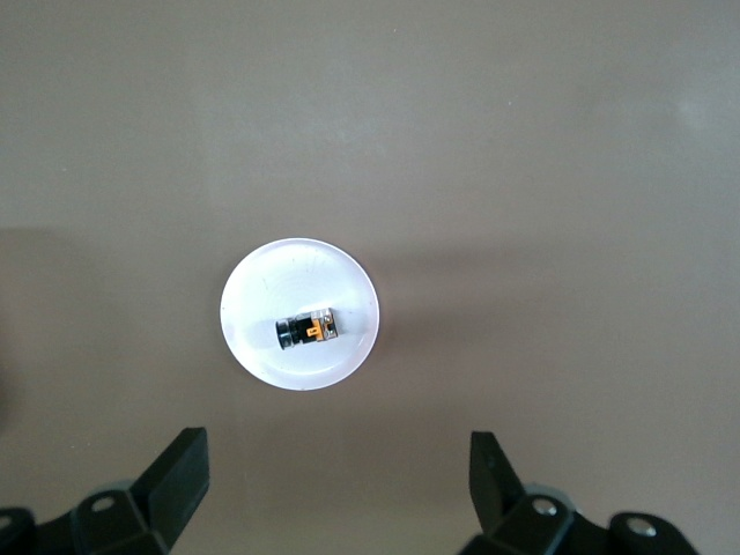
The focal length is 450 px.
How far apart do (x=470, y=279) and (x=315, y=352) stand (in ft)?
0.682

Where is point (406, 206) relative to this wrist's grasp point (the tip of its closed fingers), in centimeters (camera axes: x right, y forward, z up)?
(5.0, 35.8, 14.5)

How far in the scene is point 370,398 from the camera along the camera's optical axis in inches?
22.28

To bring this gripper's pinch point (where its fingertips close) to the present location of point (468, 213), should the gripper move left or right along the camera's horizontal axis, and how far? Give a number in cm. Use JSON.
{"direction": "right", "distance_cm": 12.3}

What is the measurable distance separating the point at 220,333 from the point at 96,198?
0.684ft

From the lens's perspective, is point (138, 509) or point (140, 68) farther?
point (140, 68)

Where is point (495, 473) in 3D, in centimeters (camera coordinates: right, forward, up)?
(3.3, 12.0, -5.3)

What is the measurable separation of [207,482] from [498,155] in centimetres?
46.5

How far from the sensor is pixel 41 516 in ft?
1.910

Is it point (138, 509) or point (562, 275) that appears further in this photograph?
point (562, 275)

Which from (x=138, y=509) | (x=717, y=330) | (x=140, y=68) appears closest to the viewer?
(x=138, y=509)

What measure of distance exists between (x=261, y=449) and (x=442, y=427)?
0.234m

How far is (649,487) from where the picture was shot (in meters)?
0.602

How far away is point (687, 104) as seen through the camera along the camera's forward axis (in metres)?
0.510

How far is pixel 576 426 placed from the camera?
58.2 cm

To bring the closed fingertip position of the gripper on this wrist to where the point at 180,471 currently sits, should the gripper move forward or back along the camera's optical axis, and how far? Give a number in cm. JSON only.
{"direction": "back", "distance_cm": 3.6}

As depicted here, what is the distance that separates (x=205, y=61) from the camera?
1.587 feet

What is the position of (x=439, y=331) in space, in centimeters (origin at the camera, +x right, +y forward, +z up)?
(8.3, 55.2, -6.4)

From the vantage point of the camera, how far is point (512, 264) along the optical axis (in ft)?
1.768

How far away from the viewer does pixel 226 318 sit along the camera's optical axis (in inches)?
20.68

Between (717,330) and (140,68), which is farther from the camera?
(717,330)

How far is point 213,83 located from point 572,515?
0.520 metres

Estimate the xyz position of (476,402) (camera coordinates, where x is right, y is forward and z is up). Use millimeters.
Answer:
(133, 571, -158)

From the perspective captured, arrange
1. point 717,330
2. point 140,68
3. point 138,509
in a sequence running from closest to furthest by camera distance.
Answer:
1. point 138,509
2. point 140,68
3. point 717,330

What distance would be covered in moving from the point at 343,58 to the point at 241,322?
0.323 metres

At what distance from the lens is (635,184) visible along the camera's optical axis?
0.525m

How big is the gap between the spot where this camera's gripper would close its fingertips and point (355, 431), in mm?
432
